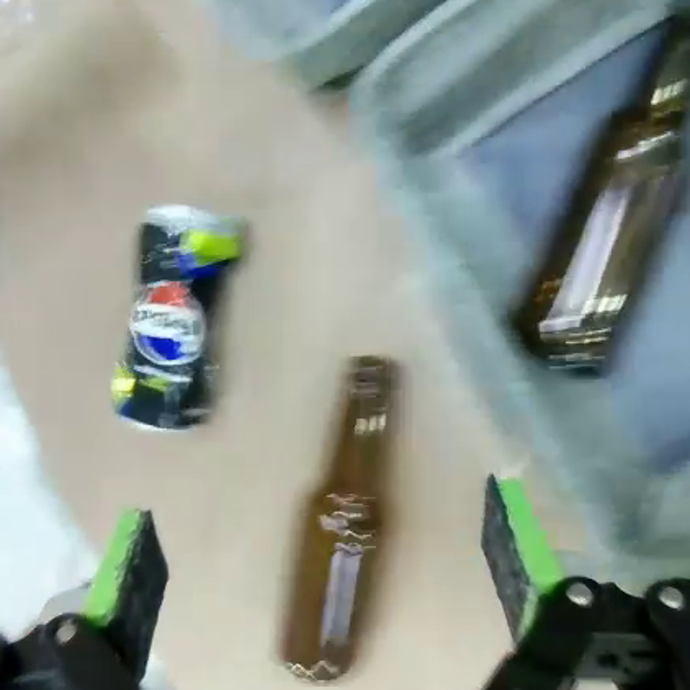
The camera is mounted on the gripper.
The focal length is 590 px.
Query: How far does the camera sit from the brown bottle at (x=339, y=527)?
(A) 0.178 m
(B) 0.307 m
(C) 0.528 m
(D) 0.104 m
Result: B
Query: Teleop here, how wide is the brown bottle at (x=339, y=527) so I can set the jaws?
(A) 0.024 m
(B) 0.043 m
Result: B
